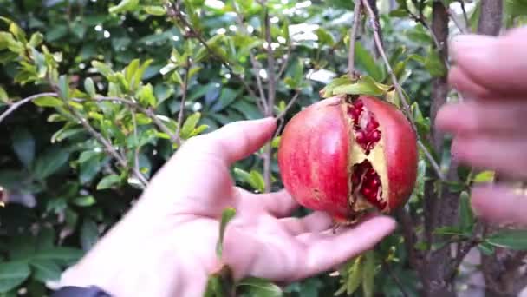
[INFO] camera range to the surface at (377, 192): 63 centimeters.
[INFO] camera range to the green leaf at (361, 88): 59 centimeters.
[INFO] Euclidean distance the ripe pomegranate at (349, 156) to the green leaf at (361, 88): 5 centimeters.
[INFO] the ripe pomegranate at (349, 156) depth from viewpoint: 61 centimeters.
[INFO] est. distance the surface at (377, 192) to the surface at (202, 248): 13 centimeters.
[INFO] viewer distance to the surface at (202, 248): 64 centimeters.
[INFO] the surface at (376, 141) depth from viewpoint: 62 centimeters.
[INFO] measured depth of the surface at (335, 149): 61 centimeters.
